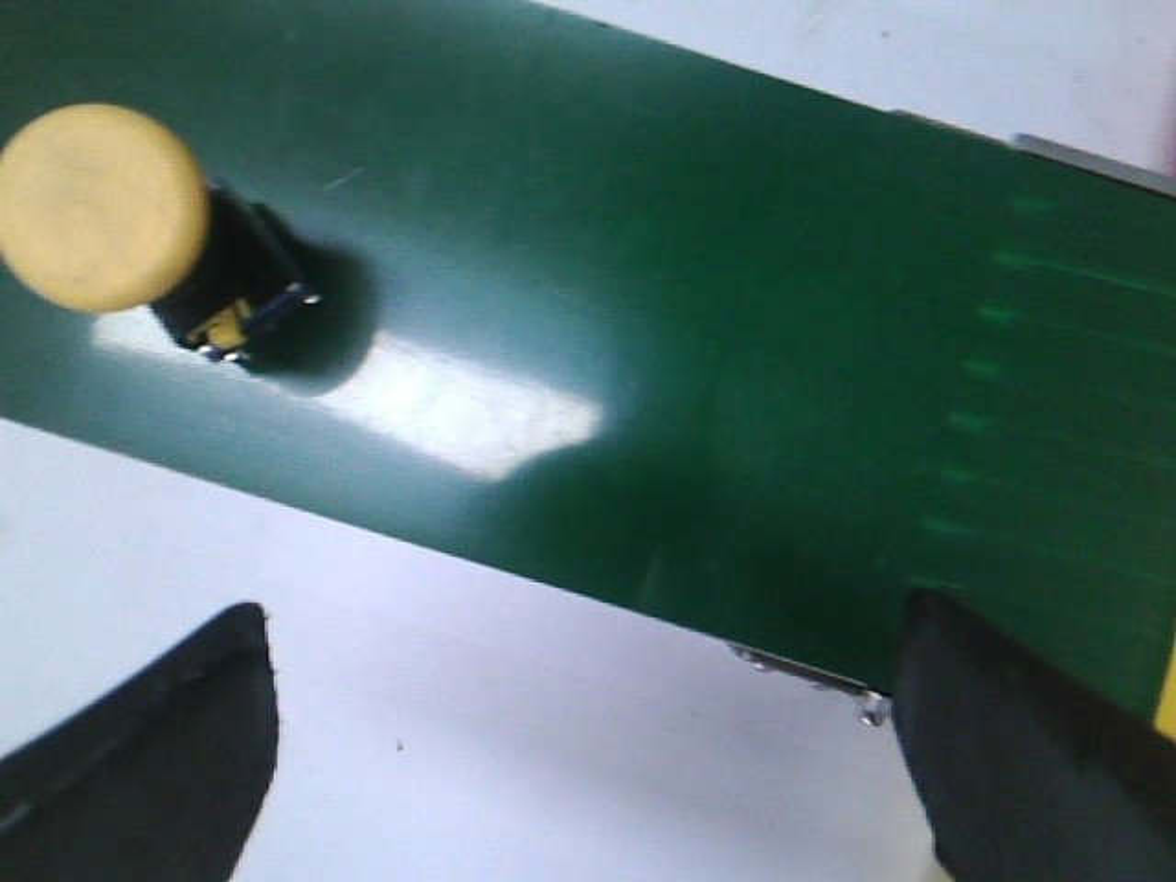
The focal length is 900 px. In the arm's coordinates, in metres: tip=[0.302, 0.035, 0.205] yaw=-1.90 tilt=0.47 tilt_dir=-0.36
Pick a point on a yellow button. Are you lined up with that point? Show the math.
Yellow button: pixel (103, 197)
Going straight down, the gripper lands at: (593, 595)
Error right in the image ~ -0.087 m
Error up in the image ~ 0.078 m
Image right, in the arm's axes = (cos(yaw), sin(yaw)) = (cos(-1.90), sin(-1.90)) = (-0.323, -0.946)
Image up, in the arm's axes = (-sin(yaw), cos(yaw)) = (0.946, -0.323)
Move = error right * image right + error up * image up = -0.087 * (-0.323, -0.946) + 0.078 * (0.946, -0.323) = (0.102, 0.057) m
Goal = tip + move = (0.302, 0.035) + (0.102, 0.057) = (0.404, 0.092) m
Length of the move = sqrt(0.102**2 + 0.057**2) = 0.117 m
Lined up (within 0.02 m)? 0.117 >= 0.02, so no
